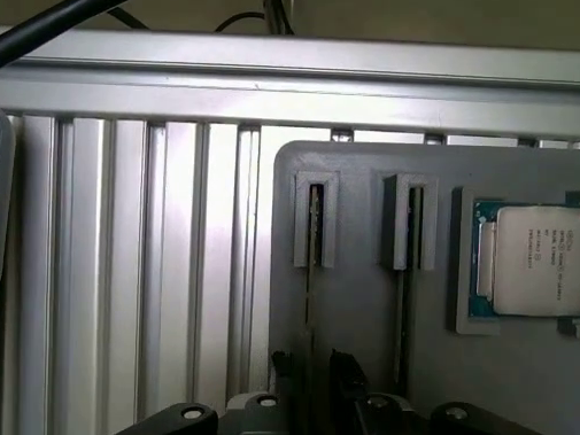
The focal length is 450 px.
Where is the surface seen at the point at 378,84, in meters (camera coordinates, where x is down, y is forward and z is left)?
(-0.057, 0.197, -0.038)

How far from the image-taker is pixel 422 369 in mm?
185

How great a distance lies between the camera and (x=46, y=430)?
0.625 ft

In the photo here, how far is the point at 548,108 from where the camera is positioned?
195mm

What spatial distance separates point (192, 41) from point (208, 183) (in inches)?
2.37

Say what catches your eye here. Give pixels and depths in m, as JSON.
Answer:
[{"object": "silver processor chip", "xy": [543, 261], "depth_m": 0.172}, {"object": "ram", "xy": [311, 248], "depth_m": 0.159}]

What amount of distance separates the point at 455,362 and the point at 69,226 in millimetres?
174

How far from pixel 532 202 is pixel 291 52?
0.385 feet

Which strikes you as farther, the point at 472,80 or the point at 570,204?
the point at 472,80

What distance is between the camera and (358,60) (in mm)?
195

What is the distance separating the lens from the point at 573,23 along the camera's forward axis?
106.0cm

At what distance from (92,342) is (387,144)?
5.99 inches

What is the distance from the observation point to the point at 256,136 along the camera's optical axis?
0.646ft

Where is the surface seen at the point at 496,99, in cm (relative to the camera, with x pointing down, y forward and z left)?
(-5.1, 19.8, -8.9)

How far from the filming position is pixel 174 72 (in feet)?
0.645

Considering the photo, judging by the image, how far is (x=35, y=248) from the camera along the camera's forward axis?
0.634ft
